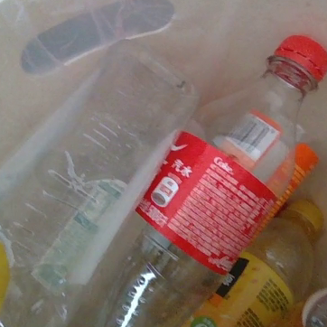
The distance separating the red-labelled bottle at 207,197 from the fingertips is 6.3 cm.
